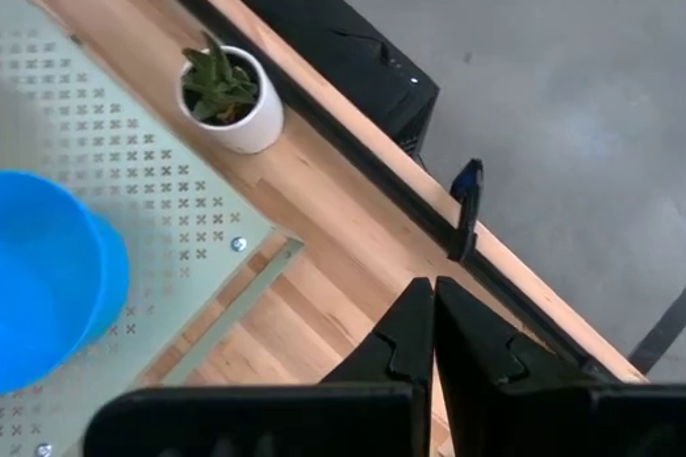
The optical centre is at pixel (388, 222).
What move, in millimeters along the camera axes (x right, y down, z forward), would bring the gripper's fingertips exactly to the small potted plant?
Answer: (-150, -124, 244)
